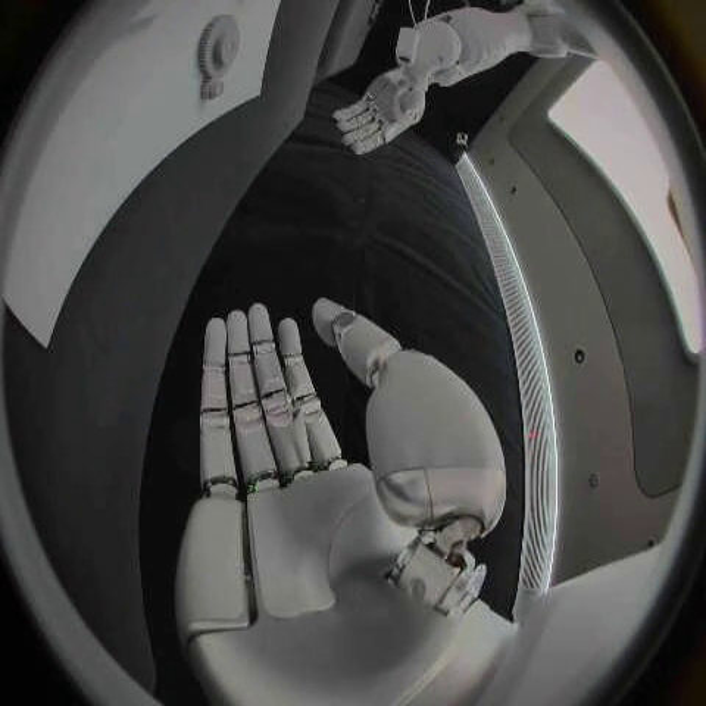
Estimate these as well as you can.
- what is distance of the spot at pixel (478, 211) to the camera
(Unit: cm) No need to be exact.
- 168 centimeters
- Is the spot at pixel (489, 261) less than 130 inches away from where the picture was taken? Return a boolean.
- true
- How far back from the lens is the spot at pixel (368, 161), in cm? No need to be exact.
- 121 centimeters
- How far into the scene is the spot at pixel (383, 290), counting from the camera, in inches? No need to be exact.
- 35 inches
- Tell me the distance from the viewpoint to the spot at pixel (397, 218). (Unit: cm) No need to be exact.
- 110 centimeters
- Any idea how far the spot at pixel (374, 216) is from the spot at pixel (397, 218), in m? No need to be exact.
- 0.19 meters
